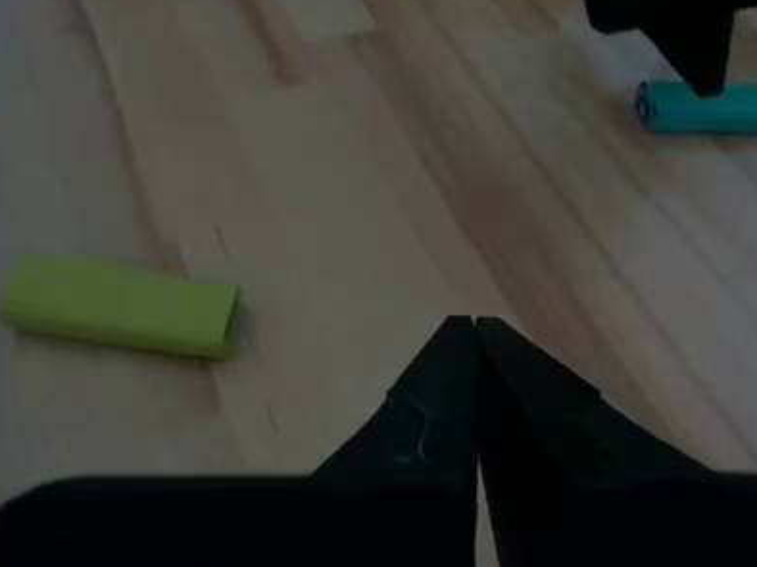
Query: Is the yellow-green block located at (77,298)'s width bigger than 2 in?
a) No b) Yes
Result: a)
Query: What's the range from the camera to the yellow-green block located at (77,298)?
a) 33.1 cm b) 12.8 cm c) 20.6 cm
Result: c)
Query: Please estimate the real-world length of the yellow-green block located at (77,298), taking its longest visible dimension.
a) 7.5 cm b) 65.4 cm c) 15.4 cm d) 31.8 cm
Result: a)
